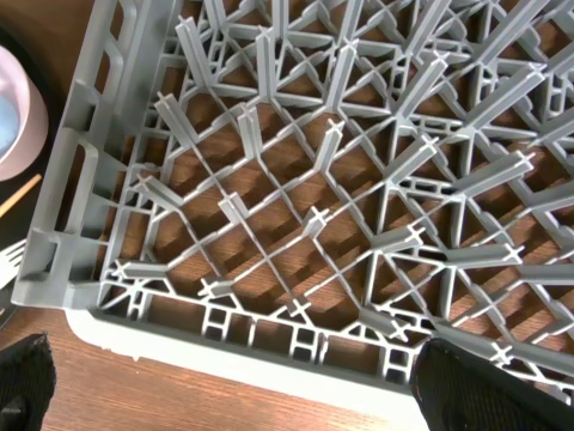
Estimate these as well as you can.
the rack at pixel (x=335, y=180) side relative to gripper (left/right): right
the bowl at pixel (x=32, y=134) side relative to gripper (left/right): left
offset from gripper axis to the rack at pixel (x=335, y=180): 0.080 m to the right and 0.035 m down
